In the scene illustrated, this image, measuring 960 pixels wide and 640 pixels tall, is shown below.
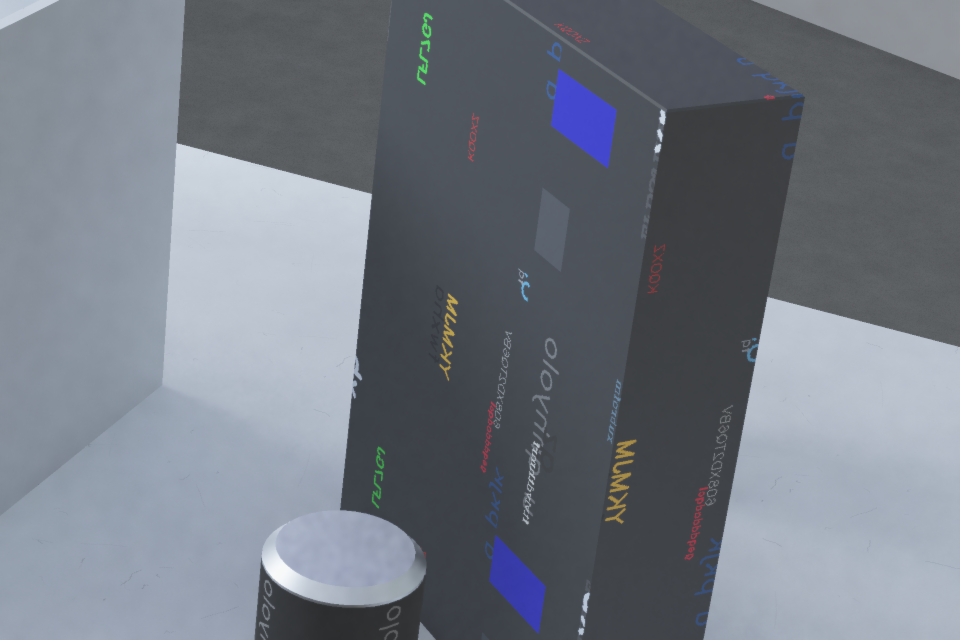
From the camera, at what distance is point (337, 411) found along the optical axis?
3.647 feet

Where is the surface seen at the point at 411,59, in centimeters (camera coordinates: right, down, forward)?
(-2.6, -9.9, 90.5)

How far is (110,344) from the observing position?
105.3 centimetres

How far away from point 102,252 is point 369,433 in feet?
0.476

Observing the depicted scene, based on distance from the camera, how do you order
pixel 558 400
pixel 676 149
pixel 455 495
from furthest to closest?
pixel 455 495
pixel 558 400
pixel 676 149

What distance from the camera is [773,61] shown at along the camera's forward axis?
3.763 metres

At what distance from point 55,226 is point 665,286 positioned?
11.79 inches

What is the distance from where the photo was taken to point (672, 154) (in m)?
0.769

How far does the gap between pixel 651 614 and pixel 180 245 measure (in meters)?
0.467

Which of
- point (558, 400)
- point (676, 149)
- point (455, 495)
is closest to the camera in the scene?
point (676, 149)

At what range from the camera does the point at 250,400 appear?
111.2 cm

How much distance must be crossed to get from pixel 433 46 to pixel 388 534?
20.8cm

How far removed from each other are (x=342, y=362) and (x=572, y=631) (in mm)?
327

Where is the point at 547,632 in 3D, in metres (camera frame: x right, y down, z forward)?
(0.025, 0.115, 0.873)

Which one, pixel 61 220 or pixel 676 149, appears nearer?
pixel 676 149

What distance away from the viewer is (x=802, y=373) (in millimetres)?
1199

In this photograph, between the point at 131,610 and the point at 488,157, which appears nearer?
the point at 488,157

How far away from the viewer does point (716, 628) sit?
98.5 centimetres

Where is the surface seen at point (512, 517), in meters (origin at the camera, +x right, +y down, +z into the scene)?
(0.012, 0.074, 0.885)

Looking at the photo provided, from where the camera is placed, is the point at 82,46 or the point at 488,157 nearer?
the point at 488,157

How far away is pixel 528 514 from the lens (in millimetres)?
874

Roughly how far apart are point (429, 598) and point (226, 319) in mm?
275

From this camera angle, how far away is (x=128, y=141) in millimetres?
1016
